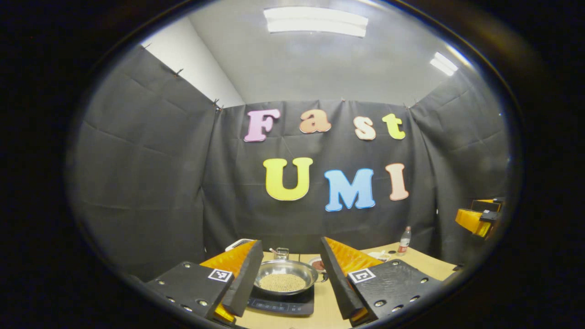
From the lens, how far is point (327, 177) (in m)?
0.995

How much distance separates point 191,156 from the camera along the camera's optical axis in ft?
3.036

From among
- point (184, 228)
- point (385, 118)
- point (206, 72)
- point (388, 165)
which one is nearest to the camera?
point (184, 228)

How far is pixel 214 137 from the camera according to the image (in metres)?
1.150

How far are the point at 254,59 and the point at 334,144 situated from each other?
202.9cm

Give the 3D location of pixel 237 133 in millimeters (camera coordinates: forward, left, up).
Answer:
(1157, 467, 333)

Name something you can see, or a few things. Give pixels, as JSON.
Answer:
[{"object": "induction cooktop", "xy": [282, 305]}, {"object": "pot", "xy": [285, 276]}]

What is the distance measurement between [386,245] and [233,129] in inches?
66.48

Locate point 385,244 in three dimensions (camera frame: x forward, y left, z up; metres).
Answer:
(0.822, -0.726, -0.688)

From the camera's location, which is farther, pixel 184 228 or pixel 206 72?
pixel 206 72

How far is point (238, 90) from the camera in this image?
91.91 inches

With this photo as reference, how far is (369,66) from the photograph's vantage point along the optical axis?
5.154 feet

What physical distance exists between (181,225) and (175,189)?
0.280 m

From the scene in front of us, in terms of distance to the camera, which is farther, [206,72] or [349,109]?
[206,72]

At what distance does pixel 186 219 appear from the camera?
75.6 centimetres

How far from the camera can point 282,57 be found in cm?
164.2

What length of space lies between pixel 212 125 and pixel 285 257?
1.387m

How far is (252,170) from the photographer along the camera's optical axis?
1.049m
